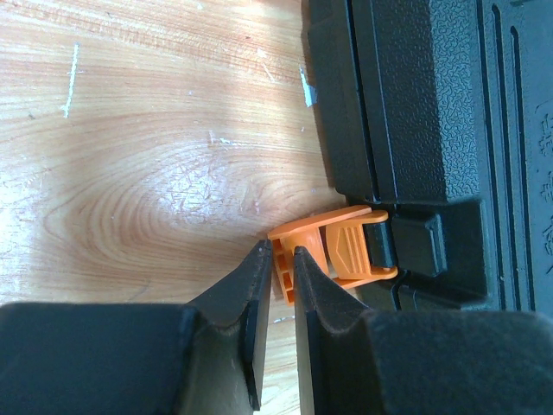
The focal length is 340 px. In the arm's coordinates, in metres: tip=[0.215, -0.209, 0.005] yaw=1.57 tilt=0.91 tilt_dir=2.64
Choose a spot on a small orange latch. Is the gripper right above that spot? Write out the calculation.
Small orange latch: at (346, 244)
Spot straight below the gripper: (278, 251)
Gap right in the image ≈ 0.027 m
Gap up in the image ≈ 0.004 m
Image right, in the arm's axes = (cos(yaw), sin(yaw)) = (cos(1.57), sin(1.57)) = (0.001, 1.000)
Image up, in the arm's axes = (-sin(yaw), cos(yaw)) = (-1.000, 0.001)
Move = gap right · image right + gap up · image up = 0.027 · (0.001, 1.000) + 0.004 · (-1.000, 0.001) = (-0.004, 0.027) m
Goal = tip + move = (0.215, -0.209) + (-0.004, 0.027) = (0.211, -0.182) m
Distance to move = √((-0.004)² + 0.027²) = 0.027 m
Lined up (within 0.02 m)? 0.027 ≥ 0.02, so no
